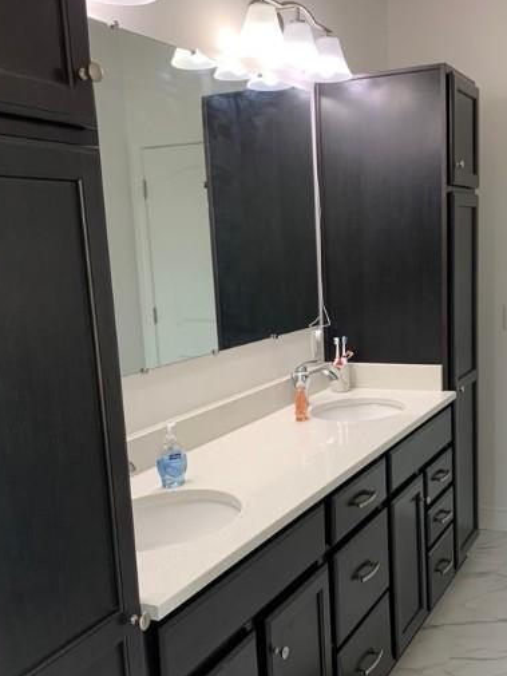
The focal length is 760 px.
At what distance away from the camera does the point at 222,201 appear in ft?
8.16

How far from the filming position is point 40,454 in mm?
1025

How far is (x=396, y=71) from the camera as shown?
9.70 feet

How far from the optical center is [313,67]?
283 centimetres

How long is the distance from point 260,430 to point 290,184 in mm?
994

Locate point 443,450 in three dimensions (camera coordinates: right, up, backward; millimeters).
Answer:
(741, -438, -2915)

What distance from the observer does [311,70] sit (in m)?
2.84

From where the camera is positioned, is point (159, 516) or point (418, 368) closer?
point (159, 516)

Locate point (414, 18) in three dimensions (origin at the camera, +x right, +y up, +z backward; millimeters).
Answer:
(763, 1506, -3700)

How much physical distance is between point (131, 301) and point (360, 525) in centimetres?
89

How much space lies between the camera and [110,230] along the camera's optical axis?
197cm

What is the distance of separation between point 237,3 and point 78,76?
166 cm

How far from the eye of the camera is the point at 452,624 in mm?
2823

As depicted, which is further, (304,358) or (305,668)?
(304,358)

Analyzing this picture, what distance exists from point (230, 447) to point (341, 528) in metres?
0.46

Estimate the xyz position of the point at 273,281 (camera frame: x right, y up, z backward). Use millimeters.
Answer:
(75, 201, -2795)

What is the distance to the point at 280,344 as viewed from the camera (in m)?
2.87

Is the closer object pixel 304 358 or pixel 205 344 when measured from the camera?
pixel 205 344

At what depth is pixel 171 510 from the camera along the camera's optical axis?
186 cm

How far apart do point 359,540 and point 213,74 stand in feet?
4.87

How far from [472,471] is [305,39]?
1944 mm

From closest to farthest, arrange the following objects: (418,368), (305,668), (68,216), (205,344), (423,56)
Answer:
(68,216), (305,668), (205,344), (418,368), (423,56)

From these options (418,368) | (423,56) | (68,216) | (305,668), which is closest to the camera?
(68,216)
